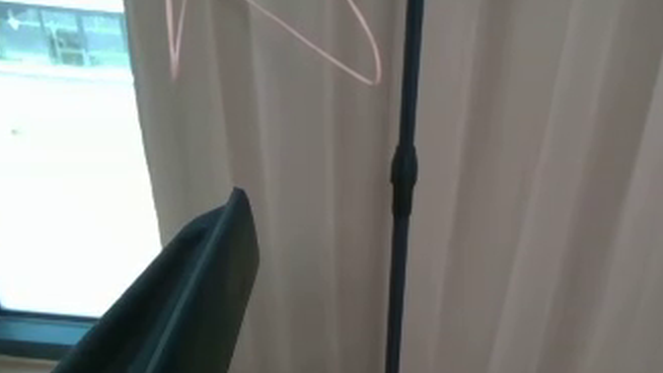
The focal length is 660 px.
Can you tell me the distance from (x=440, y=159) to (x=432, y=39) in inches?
7.83

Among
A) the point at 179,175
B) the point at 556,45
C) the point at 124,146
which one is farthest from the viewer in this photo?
the point at 124,146

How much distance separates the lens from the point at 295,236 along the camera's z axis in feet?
3.93

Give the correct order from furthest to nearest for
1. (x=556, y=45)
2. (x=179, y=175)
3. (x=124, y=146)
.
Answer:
(x=124, y=146) > (x=179, y=175) > (x=556, y=45)

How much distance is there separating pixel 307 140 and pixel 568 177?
1.430 feet

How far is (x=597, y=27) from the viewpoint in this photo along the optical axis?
935mm

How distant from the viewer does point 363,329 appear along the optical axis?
133.1cm

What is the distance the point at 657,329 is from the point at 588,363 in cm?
15.4

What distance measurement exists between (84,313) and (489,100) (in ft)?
3.89

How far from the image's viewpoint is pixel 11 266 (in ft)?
5.53

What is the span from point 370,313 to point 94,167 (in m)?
0.66

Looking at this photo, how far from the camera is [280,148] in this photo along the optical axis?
111.9cm

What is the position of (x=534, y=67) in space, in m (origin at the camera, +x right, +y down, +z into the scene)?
(0.307, -0.180, 0.980)

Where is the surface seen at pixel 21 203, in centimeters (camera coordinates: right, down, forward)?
(-66.4, 4.3, 157.7)

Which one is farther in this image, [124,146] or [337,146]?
[124,146]

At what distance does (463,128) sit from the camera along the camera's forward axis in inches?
41.36

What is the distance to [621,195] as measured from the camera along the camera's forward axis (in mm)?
1054

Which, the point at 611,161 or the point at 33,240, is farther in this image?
the point at 33,240

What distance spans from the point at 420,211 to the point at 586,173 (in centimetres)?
28.8

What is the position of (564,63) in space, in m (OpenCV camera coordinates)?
(0.351, -0.186, 0.970)

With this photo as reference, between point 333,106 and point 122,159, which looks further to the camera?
point 122,159

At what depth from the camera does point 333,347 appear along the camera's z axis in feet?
4.55

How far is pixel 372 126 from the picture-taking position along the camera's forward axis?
108.3 centimetres
